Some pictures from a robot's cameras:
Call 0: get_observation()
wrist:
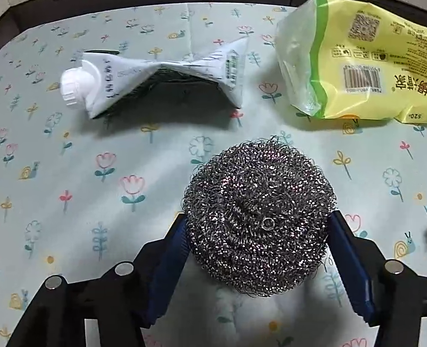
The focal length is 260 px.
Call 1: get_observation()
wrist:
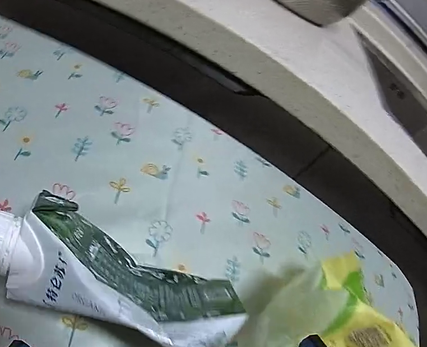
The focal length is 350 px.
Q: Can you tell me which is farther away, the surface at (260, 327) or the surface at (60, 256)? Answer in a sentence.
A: The surface at (260, 327) is more distant.
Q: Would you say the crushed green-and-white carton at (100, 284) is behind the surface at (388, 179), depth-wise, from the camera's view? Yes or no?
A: No
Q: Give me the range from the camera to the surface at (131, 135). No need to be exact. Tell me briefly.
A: 26 centimetres or so.
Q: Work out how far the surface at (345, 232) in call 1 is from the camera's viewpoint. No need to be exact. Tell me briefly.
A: Close to 33 centimetres.
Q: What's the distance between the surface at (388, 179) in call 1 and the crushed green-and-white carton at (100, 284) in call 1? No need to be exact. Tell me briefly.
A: approx 35 centimetres
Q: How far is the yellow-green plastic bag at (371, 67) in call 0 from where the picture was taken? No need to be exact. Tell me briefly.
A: 16 centimetres or so.
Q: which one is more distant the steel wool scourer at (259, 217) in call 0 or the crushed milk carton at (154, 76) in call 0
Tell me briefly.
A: Probably the crushed milk carton.
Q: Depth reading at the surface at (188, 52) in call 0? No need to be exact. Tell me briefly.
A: About 23 centimetres from the camera.
